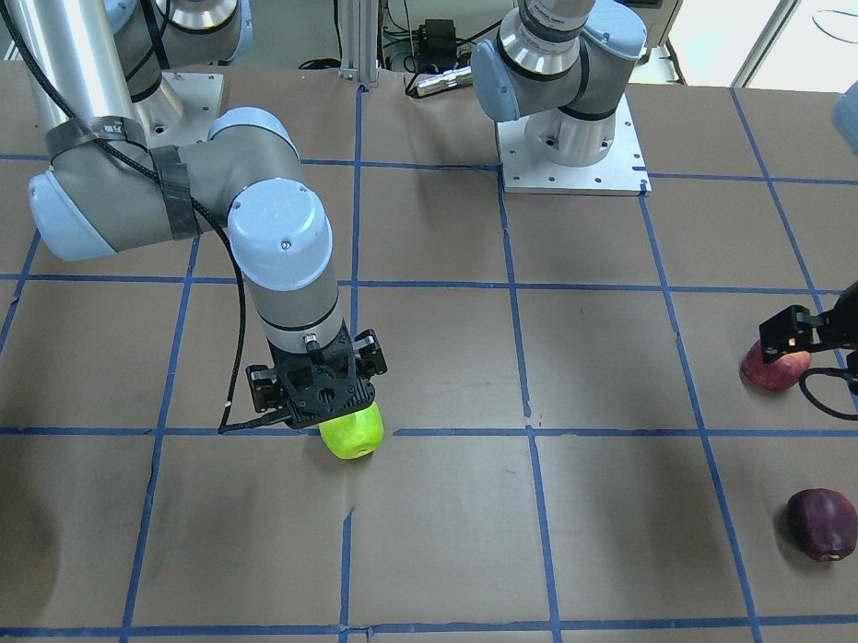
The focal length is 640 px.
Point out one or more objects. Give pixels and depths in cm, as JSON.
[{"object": "dark purple apple", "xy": [822, 522], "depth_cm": 75.7}]
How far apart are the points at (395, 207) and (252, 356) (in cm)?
34.3
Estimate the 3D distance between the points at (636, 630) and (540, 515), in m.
0.165
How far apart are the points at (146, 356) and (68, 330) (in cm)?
12.0
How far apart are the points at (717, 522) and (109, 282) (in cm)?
90.1
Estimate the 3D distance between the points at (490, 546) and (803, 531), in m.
0.374
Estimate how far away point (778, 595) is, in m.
0.774
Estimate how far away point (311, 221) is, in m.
0.481
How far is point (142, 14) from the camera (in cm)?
91.0
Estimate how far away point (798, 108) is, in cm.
121.5
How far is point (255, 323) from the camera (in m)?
0.932
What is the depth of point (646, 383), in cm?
90.8
